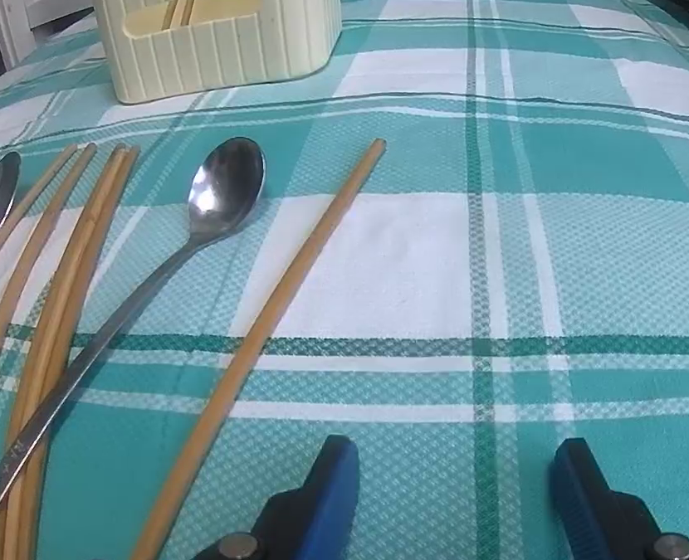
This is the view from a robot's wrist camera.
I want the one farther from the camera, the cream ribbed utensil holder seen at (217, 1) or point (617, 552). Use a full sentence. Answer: As for the cream ribbed utensil holder seen at (217, 1) and point (617, 552), the farther away is the cream ribbed utensil holder seen at (217, 1).
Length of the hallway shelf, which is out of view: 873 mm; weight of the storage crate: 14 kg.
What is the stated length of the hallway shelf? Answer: 873 mm
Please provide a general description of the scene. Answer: A table is covered with a green and white checked cloth, on which several wooden sticks resembling chopsticks and a shiny spoon are laid out towards the left. A pale ribbed container stands at the back, and two dark gripper fingers with blue inner surfaces are visible at the bottom edge.
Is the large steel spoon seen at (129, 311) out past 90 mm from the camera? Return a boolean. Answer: true
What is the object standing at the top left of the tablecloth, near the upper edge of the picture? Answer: It is a cream-coloured container with ribbed sides and slender sticks resting in it.
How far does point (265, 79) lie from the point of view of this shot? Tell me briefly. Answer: The depth of point (265, 79) is 307 mm.
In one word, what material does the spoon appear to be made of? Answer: Metal
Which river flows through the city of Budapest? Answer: The Danube
